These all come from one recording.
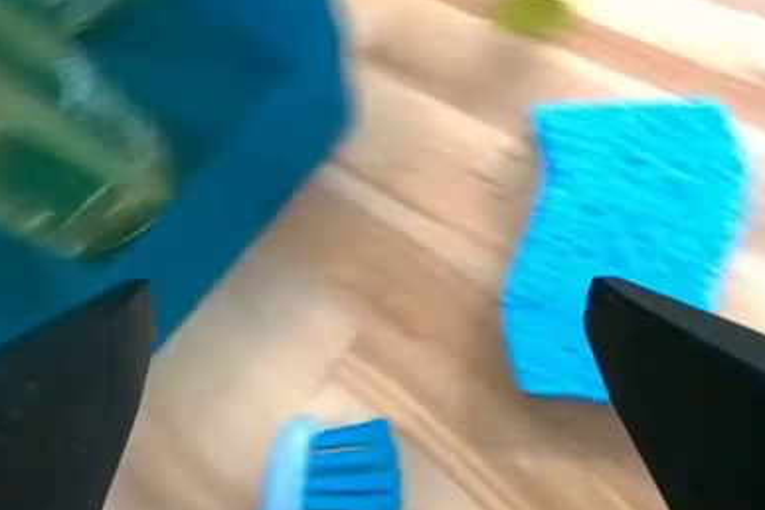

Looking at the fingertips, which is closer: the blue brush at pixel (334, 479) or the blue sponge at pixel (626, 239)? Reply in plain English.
Of the blue brush at pixel (334, 479) and the blue sponge at pixel (626, 239), the manipulator's fingertips sit nearer to the blue brush.
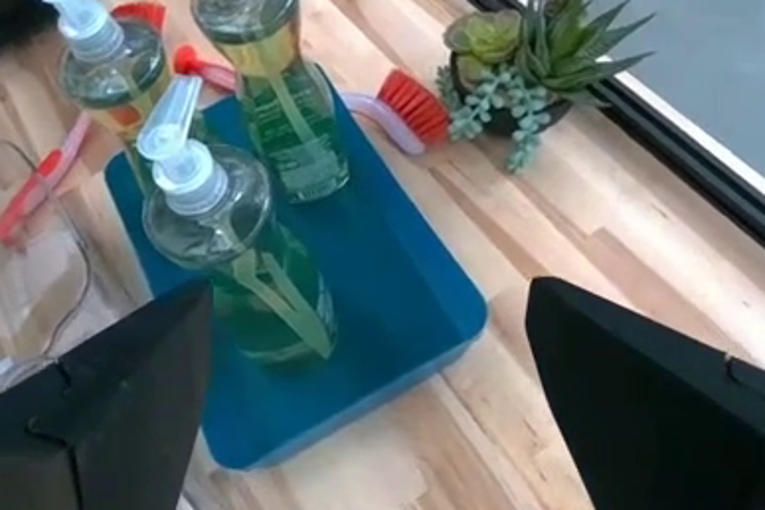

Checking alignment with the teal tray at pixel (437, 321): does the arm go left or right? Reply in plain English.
In the photo, the teal tray at pixel (437, 321) is found to the right of the gripper.
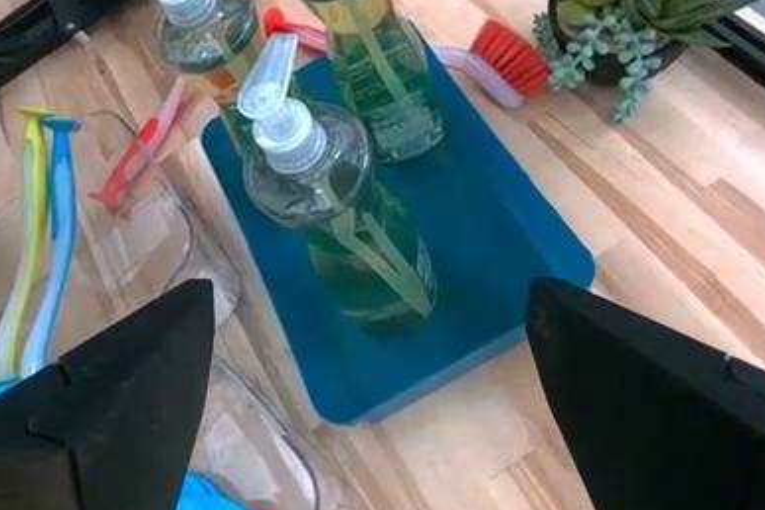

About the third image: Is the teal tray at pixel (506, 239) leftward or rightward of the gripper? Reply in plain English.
The teal tray at pixel (506, 239) is positioned to the gripper's right.
